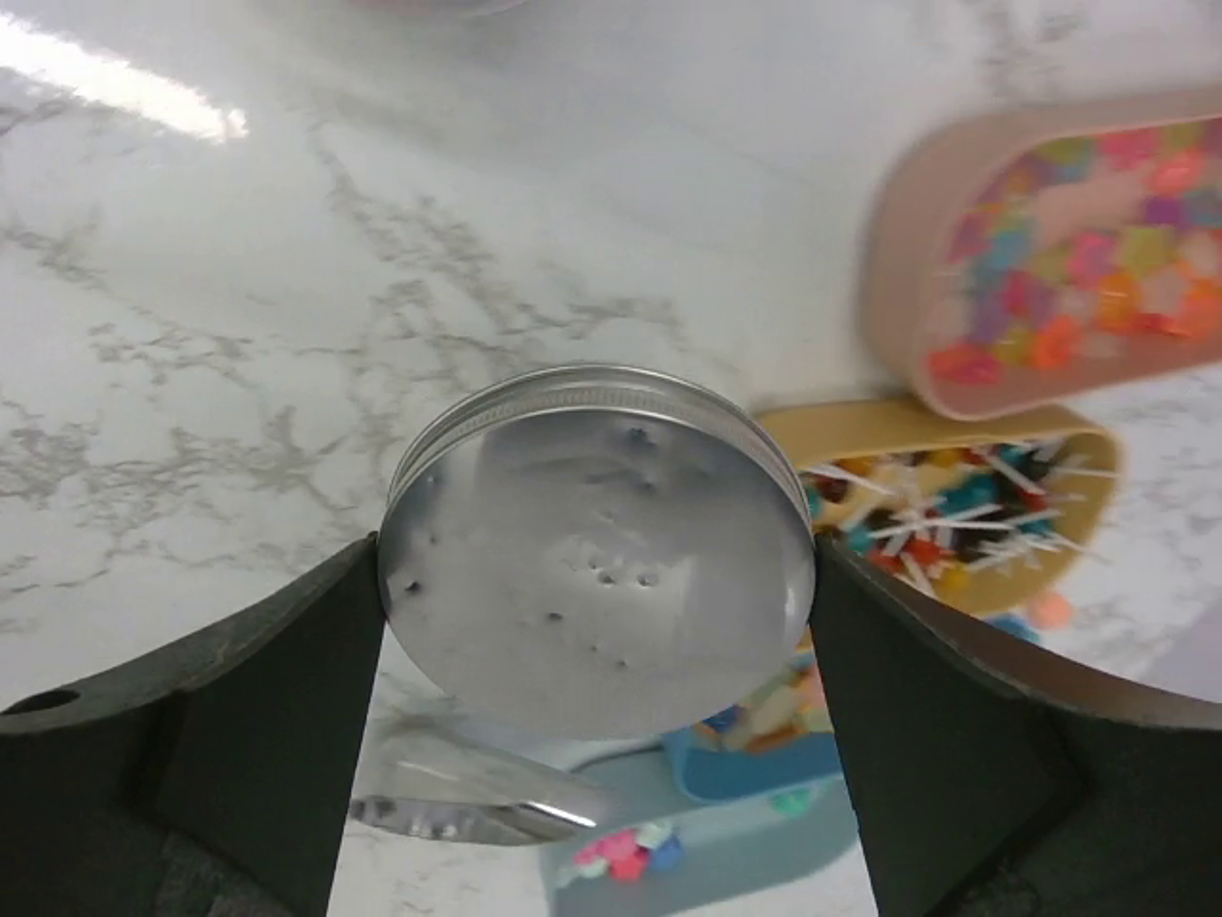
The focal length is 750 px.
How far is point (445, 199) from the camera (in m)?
0.224
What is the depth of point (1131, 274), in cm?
29.4
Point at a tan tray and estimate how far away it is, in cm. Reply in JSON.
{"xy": [955, 425], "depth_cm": 28.9}
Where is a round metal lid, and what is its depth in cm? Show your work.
Pixel: (573, 516)
Edges: (380, 552), (812, 552)
Size in pixels = 812 - 380 = 432 px
True size ≈ 8.1 cm
Depth = focal length · true size / size in pixels = 750 · 8.1 / 432 = 14.1 cm
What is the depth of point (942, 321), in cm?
28.0
